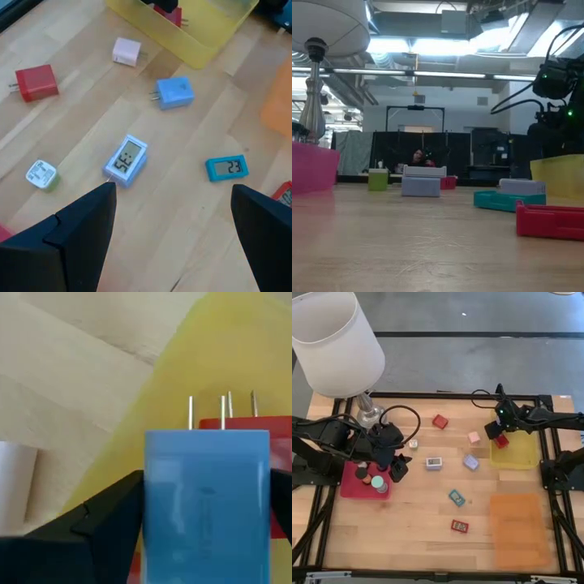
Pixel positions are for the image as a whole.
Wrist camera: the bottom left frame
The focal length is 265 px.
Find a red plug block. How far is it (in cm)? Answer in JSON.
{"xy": [284, 442], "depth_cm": 11.4}
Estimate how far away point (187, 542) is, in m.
0.089
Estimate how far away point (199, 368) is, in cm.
15.6
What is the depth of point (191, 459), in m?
0.090
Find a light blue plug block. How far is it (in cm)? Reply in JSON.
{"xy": [205, 494], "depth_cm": 8.9}
